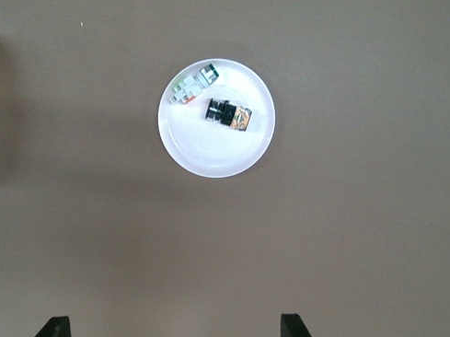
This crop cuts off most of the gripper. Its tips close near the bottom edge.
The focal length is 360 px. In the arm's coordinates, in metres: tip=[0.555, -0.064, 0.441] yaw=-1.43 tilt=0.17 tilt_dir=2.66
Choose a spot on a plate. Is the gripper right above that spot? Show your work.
Plate: pixel (215, 159)
Going straight down, the gripper lands at: (216, 160)
Error right in the picture ≈ -0.002 m
Error up in the picture ≈ 0.000 m
Picture right, in the arm's axes = (cos(yaw), sin(yaw)) = (cos(-1.43), sin(-1.43)) = (0.140, -0.990)
Picture up, in the arm's axes = (-sin(yaw), cos(yaw)) = (0.990, 0.140)
Move = error right · picture right + error up · picture up = -0.002 · (0.140, -0.990) + 0.000 · (0.990, 0.140) = (0.000, 0.002) m
Target = tip + move = (0.555, -0.064) + (0.000, 0.002) = (0.555, -0.062) m
Distance to move = √(0.000² + 0.002²) = 0.002 m
Lined up (within 0.02 m)? 0.002 < 0.02, so yes
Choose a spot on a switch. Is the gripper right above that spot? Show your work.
Switch: pixel (229, 113)
Going straight down, the gripper lands at: (216, 160)
Error right in the picture ≈ 0.020 m
Error up in the picture ≈ 0.076 m
Picture right, in the arm's axes = (cos(yaw), sin(yaw)) = (cos(-1.43), sin(-1.43)) = (0.140, -0.990)
Picture up, in the arm's axes = (-sin(yaw), cos(yaw)) = (0.990, 0.140)
Move = error right · picture right + error up · picture up = 0.020 · (0.140, -0.990) + 0.076 · (0.990, 0.140) = (0.078, -0.009) m
Target = tip + move = (0.555, -0.064) + (0.078, -0.009) = (0.633, -0.073) m
Distance to move = √(0.078² + (-0.009)²) = 0.079 m
Lined up (within 0.02 m)? 0.079 ≥ 0.02, so no
